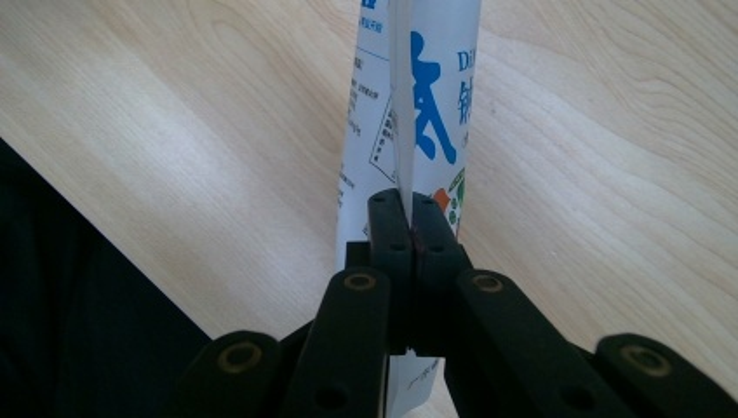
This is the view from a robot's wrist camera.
Measured from the camera, the point at x=441, y=180 is 12.7 cm away.
Looking at the point at x=223, y=235 and the point at x=437, y=199, the camera sits closer to the point at x=437, y=199.
The point at x=683, y=28 lies at roughly 21.3 cm from the camera.
Out of the point at x=707, y=75 and the point at x=178, y=361, closest to the camera is the point at x=707, y=75.
From where the picture was taken, the point at x=629, y=21 is about 21.4 cm away.
